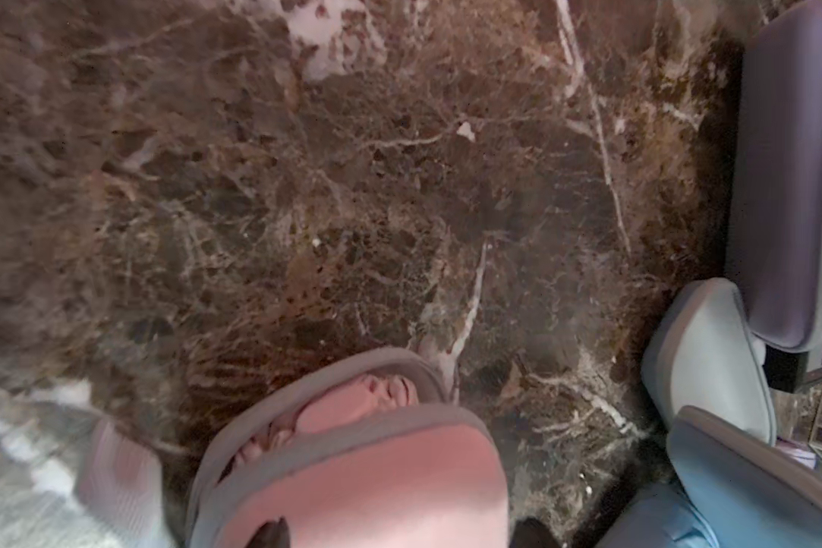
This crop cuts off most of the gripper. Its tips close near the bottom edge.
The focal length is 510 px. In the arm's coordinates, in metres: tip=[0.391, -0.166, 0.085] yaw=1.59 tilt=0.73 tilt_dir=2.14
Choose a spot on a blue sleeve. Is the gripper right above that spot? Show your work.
Blue sleeve: pixel (773, 522)
Going straight down, the gripper lands at: (333, 489)
Error right in the picture ≈ 0.204 m
Error up in the picture ≈ -0.075 m
Picture right, in the arm's axes = (cos(yaw), sin(yaw)) = (cos(1.59), sin(1.59)) = (-0.019, 1.000)
Picture up, in the arm's axes = (-sin(yaw), cos(yaw)) = (-1.000, -0.019)
Move = error right × picture right + error up × picture up = 0.204 × (-0.019, 1.000) + (-0.075) × (-1.000, -0.019) = (0.071, 0.205) m
New position = tip + move = (0.391, -0.166) + (0.071, 0.205) = (0.462, 0.039) m
Length of the move = √(0.071² + 0.205²) = 0.217 m
Lined up (within 0.02 m)? 0.217 ≥ 0.02, so no
